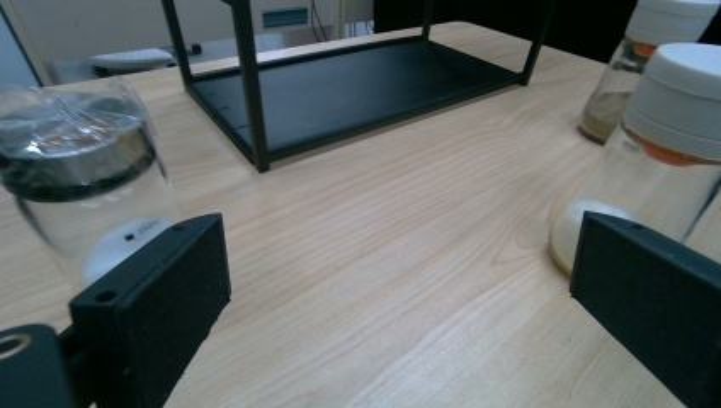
**Question:** how far behind the surface at (616,75), depth-wise, is the surface at (213,16), in mm? A rough figure will do. Just the number.
**Answer:** 1080

**Question:** how far behind the surface at (340,211), depth-wise, is the surface at (303,31), in mm? A rough figure will do. Just the number.
**Answer:** 1487

**Question:** What's the distance to the surface at (635,204) from the camera position, in mm? A rough figure will do. Just the number.
**Answer:** 218

**Question:** What's the camera depth reading for the surface at (376,342), in mm? A rough figure will do. Just the number.
**Answer:** 217

**Question:** does the camera sit more than 89 mm from the surface at (254,369)
Return a boolean.
**Answer:** true

